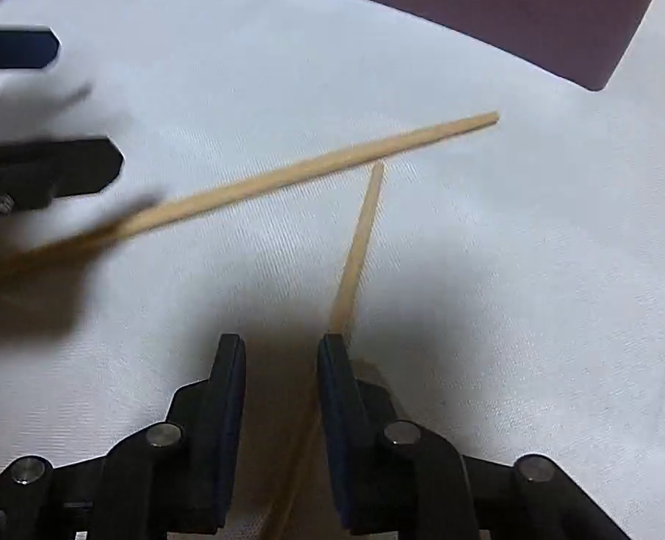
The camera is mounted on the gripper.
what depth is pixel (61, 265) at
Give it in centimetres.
14.6

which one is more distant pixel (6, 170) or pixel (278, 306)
pixel (278, 306)

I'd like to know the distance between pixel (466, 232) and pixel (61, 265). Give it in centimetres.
14.8

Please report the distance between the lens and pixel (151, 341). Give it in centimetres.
13.6

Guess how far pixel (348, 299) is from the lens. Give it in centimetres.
14.5

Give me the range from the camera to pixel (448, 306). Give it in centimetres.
14.5

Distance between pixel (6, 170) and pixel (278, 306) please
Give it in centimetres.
9.0

